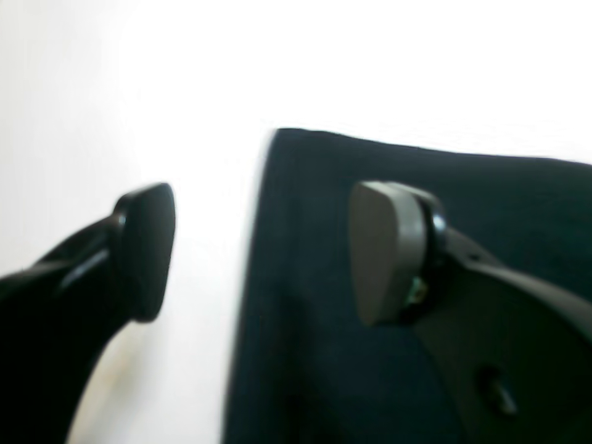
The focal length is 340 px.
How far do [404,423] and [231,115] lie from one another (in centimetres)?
21.0

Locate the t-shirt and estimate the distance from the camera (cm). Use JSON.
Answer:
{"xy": [481, 203], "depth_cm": 21.9}

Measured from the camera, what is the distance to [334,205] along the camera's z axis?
0.678 ft

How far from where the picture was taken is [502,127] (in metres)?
0.227

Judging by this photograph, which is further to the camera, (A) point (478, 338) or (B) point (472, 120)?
(B) point (472, 120)

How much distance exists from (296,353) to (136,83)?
19.7cm

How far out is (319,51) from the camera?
225mm

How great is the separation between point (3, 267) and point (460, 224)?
27.9cm

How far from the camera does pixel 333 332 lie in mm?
194

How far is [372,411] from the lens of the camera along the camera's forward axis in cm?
19.2

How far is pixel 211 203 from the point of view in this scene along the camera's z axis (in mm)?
200

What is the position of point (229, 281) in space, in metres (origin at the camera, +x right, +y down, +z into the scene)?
(-0.040, 0.035, 0.193)

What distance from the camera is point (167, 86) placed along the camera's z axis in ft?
0.696

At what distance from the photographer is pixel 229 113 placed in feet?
0.695

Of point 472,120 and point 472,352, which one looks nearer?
point 472,352

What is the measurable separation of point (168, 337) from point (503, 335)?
0.556 ft

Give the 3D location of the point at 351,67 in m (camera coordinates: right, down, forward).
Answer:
(0.036, -0.101, 0.225)
